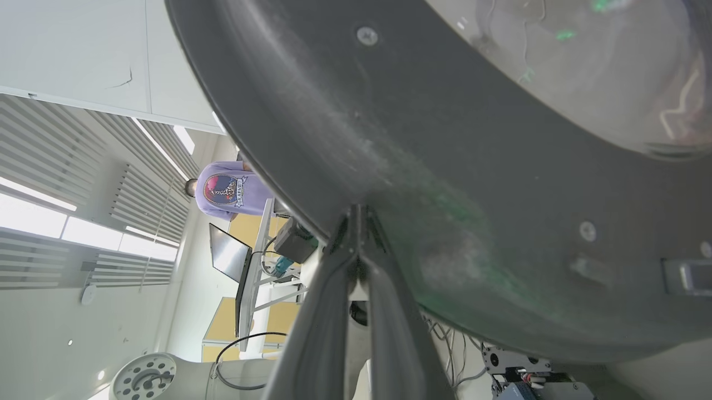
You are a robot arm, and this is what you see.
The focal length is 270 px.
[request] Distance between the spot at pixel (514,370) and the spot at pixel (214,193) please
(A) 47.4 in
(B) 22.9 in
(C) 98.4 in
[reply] (C) 98.4 in
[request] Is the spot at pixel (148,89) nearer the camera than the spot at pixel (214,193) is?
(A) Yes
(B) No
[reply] (A) Yes
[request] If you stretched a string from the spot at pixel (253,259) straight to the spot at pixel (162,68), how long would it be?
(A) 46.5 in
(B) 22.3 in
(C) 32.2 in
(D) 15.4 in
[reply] (C) 32.2 in
